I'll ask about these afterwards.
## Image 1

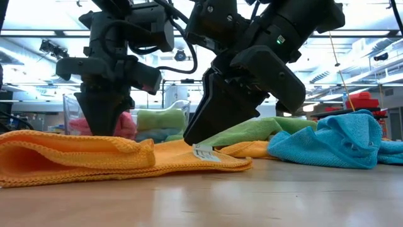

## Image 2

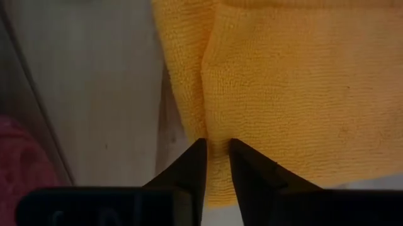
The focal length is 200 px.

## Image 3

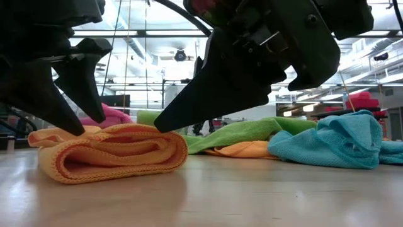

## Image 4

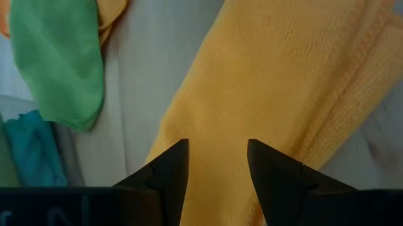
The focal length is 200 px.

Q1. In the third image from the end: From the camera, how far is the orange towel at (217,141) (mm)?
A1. 106 mm

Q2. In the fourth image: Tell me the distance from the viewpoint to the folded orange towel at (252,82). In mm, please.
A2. 122 mm

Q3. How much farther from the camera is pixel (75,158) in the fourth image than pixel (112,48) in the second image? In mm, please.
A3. 117 mm

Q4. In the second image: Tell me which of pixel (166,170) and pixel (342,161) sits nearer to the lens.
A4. Pixel (166,170)

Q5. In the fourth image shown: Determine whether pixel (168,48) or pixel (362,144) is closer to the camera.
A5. Pixel (362,144)

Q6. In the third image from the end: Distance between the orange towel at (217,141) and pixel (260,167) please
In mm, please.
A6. 37 mm

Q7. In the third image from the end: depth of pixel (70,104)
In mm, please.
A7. 102 mm

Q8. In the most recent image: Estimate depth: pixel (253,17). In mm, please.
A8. 121 mm

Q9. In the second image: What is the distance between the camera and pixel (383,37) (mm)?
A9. 107 mm

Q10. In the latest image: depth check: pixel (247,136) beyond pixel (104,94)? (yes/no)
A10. No

